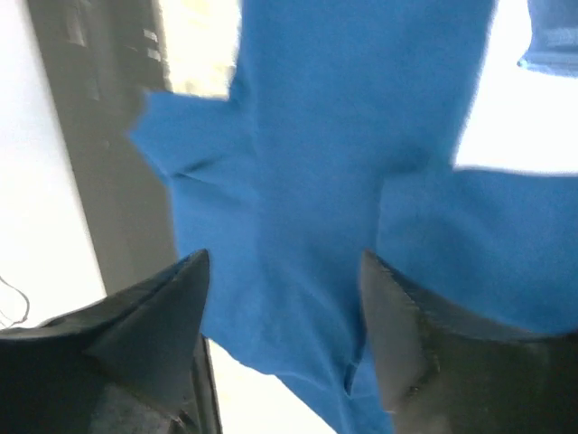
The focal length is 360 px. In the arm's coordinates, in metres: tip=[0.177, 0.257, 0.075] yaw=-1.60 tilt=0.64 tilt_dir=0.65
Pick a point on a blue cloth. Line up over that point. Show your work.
Blue cloth: pixel (321, 165)
Going straight down, the gripper lands at: (331, 213)
Offset right in the image ≈ -0.006 m
Offset up in the image ≈ 0.027 m
Image right, in the arm's axes = (cos(yaw), sin(yaw)) = (cos(-1.60), sin(-1.60)) = (-0.029, -1.000)
Image up, in the arm's axes = (-sin(yaw), cos(yaw)) = (1.000, -0.029)
Move = offset right * image right + offset up * image up = -0.006 * (-0.029, -1.000) + 0.027 * (1.000, -0.029) = (0.027, 0.005) m
Target = tip + move = (0.177, 0.257) + (0.027, 0.005) = (0.204, 0.262) m
Length of the move = sqrt(0.027^2 + 0.005^2) = 0.027 m
Lined up before the move (within 0.02 m)? 0.027 >= 0.02, so no
